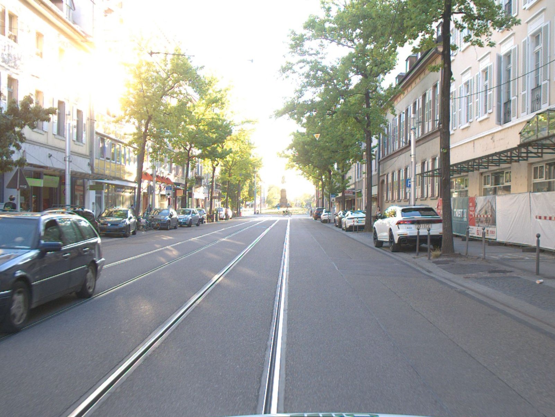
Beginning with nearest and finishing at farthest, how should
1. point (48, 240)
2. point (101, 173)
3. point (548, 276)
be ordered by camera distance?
1. point (48, 240)
2. point (548, 276)
3. point (101, 173)

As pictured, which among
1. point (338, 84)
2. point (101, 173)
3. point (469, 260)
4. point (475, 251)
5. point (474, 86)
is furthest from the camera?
point (101, 173)

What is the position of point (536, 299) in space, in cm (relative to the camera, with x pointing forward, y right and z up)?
(980, 463, -154)

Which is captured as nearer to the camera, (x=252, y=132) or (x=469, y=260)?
(x=469, y=260)

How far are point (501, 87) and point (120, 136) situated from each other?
3113 cm

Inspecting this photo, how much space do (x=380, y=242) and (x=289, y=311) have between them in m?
15.9

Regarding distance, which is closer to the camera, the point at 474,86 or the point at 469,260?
the point at 469,260

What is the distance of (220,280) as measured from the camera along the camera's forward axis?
1190 cm

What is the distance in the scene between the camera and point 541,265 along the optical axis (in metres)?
13.4

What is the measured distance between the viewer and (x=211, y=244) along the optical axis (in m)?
23.4

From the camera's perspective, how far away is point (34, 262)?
7433mm

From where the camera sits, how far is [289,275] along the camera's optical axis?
506 inches

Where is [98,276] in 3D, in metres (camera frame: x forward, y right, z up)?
(10.04, -3.15, -1.14)

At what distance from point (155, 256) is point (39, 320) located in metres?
10.1

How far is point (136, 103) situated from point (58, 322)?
28.5 meters

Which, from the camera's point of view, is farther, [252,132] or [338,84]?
[252,132]

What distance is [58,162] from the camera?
33.6 m

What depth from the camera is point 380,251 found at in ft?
67.6

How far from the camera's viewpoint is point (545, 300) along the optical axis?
31.9 ft

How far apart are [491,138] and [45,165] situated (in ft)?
77.6

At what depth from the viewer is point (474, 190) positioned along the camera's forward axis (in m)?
27.7

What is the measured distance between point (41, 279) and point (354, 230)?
3122 centimetres

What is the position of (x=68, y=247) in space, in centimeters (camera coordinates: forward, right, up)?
(838, -305, -54)
